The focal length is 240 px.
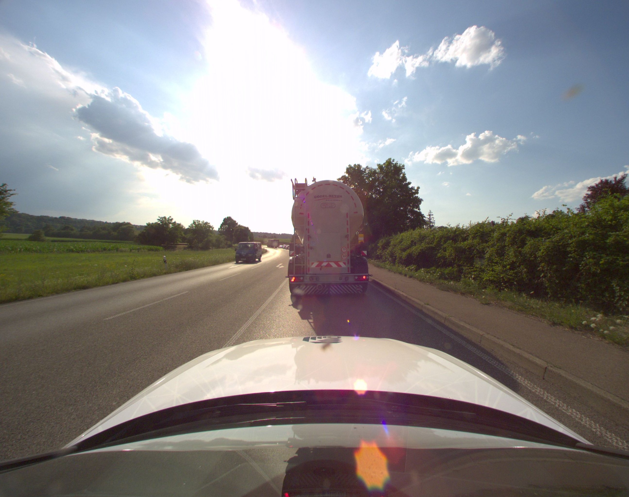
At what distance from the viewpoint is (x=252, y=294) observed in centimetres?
792

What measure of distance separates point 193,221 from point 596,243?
86435 millimetres

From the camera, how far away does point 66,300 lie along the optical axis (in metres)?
7.04

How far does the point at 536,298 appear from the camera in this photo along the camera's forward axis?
5755 mm

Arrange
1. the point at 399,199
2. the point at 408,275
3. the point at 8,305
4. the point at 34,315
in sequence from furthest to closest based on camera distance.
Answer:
the point at 399,199 > the point at 408,275 > the point at 8,305 > the point at 34,315

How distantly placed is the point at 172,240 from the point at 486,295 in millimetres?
80862

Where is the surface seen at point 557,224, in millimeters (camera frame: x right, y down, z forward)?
(6338, -582, 6263)

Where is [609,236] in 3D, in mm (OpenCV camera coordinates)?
(5882, -220, 4769)

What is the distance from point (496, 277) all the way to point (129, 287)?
42.3 ft

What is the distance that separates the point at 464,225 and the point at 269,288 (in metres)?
9.25

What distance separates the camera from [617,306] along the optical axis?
4353mm

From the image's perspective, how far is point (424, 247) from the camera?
36.7 ft

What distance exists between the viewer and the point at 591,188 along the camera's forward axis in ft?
65.1

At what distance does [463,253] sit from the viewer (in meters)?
8.79

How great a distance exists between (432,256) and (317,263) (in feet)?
21.4

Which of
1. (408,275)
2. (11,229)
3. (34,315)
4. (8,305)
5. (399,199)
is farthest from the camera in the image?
(11,229)

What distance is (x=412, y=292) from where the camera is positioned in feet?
23.7

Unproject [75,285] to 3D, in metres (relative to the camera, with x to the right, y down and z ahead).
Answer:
(-9.09, 1.42, 8.80)

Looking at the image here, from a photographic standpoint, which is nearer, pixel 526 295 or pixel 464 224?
pixel 526 295

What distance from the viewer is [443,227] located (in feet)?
38.7

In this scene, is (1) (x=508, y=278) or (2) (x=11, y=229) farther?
(2) (x=11, y=229)

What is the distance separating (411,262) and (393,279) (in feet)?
10.4

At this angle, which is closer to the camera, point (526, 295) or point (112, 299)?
point (526, 295)
